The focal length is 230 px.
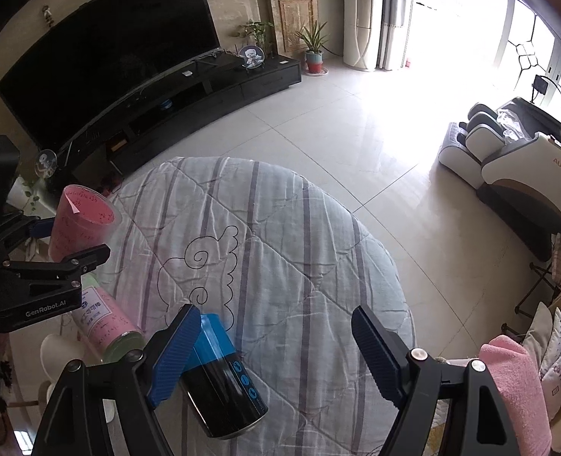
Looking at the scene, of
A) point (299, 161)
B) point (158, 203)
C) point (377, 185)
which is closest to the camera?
point (158, 203)

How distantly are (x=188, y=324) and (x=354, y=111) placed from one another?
69.82 inches

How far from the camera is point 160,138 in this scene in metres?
1.353

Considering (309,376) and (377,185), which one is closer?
(309,376)

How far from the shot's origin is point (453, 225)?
3.349ft

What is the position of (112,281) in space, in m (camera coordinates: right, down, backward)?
(-0.236, 0.070, -0.260)

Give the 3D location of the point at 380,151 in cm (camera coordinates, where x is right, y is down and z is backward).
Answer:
(61.1, -48.0, -129.0)

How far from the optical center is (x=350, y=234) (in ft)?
0.865

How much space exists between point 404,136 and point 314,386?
1.629 metres

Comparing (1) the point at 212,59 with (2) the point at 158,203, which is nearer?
(2) the point at 158,203

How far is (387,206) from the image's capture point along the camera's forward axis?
1.103m

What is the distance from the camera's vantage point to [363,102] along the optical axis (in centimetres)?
156.3

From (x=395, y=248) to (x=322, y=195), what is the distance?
858mm

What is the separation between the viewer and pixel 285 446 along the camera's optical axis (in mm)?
157

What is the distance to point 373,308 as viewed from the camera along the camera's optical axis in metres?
0.218

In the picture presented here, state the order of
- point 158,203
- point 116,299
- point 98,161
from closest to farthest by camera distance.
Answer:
point 116,299 → point 158,203 → point 98,161

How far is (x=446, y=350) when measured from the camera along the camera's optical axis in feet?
2.432

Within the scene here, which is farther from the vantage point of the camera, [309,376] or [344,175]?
[344,175]

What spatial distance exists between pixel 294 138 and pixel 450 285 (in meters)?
1.205

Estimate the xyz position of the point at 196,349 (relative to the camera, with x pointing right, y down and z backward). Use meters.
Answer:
(-0.070, 0.099, -0.164)

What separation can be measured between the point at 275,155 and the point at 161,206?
3.580 feet

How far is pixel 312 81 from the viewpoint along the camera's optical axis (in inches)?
68.97

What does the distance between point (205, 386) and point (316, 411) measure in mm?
113
